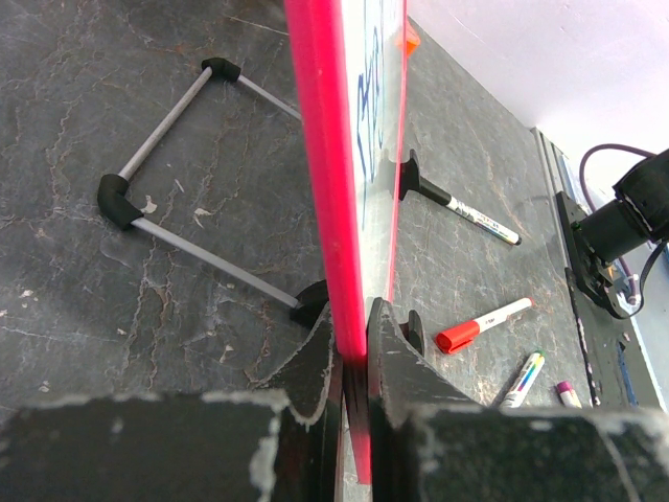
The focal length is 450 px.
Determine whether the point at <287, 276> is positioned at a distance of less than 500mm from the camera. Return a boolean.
true
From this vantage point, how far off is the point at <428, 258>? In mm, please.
330mm
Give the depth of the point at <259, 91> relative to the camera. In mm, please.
314mm
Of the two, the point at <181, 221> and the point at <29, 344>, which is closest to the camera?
the point at <29, 344>
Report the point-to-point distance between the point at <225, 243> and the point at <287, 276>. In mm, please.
36mm
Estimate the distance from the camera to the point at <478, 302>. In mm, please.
338mm
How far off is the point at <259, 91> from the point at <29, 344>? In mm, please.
218mm
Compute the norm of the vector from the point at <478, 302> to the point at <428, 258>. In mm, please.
53mm
